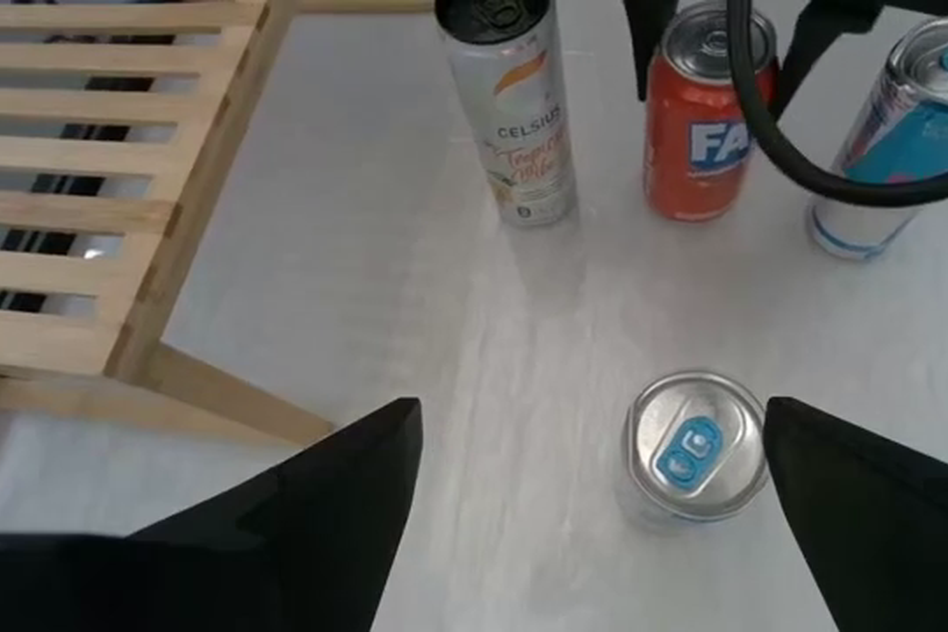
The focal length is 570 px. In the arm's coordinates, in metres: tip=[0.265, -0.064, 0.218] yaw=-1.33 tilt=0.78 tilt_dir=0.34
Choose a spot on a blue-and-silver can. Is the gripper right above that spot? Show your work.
Blue-and-silver can: at (917, 104)
Spot straight below the gripper: (594, 524)
Gap right in the picture ≈ 0.146 m
Gap up in the picture ≈ 0.158 m
Picture right, in the arm's axes = (cos(yaw), sin(yaw)) = (cos(-1.33), sin(-1.33)) = (0.238, -0.971)
Picture up, in the arm's axes = (-sin(yaw), cos(yaw)) = (0.971, 0.238)
Move = gap right · picture right + gap up · picture up = 0.146 · (0.238, -0.971) + 0.158 · (0.971, 0.238) = (0.188, -0.104) m
Target = tip + move = (0.265, -0.064) + (0.188, -0.104) = (0.453, -0.168) m
Length of the move = √(0.188² + (-0.104)²) = 0.215 m
Lined up (within 0.02 m)? 0.215 ≥ 0.02, so no
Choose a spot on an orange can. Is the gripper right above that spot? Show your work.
Orange can: at (708, 132)
Spot straight below the gripper: (594, 524)
Gap right in the picture ≈ 0.065 m
Gap up in the picture ≈ 0.176 m
Picture right, in the arm's axes = (cos(yaw), sin(yaw)) = (cos(-1.33), sin(-1.33)) = (0.238, -0.971)
Picture up, in the arm's axes = (-sin(yaw), cos(yaw)) = (0.971, 0.238)
Move = gap right · picture right + gap up · picture up = 0.065 · (0.238, -0.971) + 0.176 · (0.971, 0.238) = (0.186, -0.021) m
Target = tip + move = (0.265, -0.064) + (0.186, -0.021) = (0.451, -0.085) m
Length of the move = √(0.186² + (-0.021)²) = 0.187 m
Lined up (within 0.02 m)? 0.187 ≥ 0.02, so no
